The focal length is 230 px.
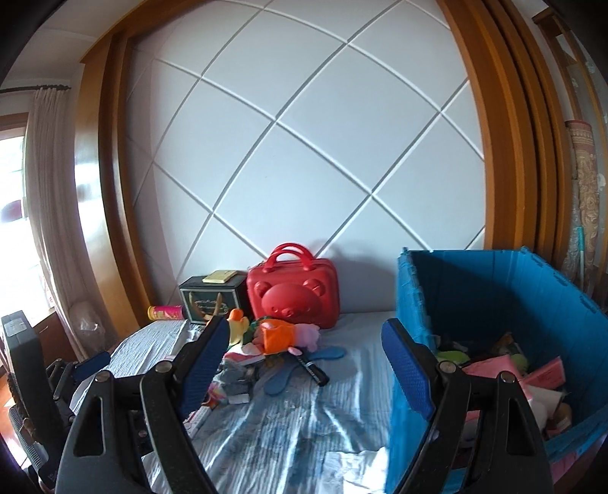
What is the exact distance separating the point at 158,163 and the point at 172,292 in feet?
2.038

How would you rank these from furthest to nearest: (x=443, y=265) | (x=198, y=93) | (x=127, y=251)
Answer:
1. (x=127, y=251)
2. (x=198, y=93)
3. (x=443, y=265)

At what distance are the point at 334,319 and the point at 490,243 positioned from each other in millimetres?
614

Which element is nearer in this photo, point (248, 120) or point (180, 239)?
point (248, 120)

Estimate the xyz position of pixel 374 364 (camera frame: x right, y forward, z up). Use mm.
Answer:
(198, 585, -300)

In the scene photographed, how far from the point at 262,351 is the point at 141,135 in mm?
1068

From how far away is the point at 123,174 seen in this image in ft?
2.597

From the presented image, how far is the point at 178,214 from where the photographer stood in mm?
884

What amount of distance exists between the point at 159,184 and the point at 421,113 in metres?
1.080

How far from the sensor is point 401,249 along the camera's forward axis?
0.784m

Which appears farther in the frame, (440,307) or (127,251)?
(127,251)

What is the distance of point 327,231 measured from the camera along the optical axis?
81.0cm

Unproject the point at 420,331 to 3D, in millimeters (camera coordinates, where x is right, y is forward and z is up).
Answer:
(148, 261, -95)

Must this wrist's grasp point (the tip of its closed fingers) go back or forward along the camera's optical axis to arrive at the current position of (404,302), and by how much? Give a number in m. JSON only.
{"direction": "forward", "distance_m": 0.279}

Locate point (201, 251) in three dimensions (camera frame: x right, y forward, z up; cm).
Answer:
(-43.0, 92.1, 2.3)

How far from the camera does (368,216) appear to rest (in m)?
0.769

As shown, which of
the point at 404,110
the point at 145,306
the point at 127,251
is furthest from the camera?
the point at 145,306

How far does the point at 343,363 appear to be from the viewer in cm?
61.0

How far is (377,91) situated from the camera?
0.622 meters

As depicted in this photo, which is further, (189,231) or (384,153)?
(189,231)

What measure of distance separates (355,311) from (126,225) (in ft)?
3.498

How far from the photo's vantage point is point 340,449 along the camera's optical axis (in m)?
0.351

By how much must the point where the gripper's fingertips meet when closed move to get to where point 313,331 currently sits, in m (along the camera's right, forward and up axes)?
(0.027, 0.511, -0.174)

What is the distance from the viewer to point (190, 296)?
2.700ft

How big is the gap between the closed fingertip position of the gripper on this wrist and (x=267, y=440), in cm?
45.3

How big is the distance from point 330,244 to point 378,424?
59.6 cm

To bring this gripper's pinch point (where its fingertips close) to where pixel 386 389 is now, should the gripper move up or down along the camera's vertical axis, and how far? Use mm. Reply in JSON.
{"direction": "down", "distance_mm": 293}
